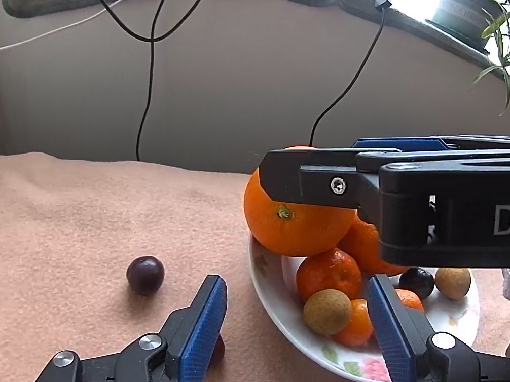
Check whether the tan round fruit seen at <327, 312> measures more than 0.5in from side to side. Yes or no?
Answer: Yes.
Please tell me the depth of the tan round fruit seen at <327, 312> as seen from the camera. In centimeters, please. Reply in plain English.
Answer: The camera is separated from the tan round fruit seen at <327, 312> by 15.4cm.
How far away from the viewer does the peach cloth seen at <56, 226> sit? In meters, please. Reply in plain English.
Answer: From the viewpoint of this photo, the peach cloth seen at <56, 226> is 0.174m away.
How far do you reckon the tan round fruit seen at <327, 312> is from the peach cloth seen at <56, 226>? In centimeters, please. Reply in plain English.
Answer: The tan round fruit seen at <327, 312> and the peach cloth seen at <56, 226> sit about 19.3cm from each other.
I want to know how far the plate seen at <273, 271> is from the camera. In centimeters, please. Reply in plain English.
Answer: The z-distance from the camera to the plate seen at <273, 271> is 18.6cm.
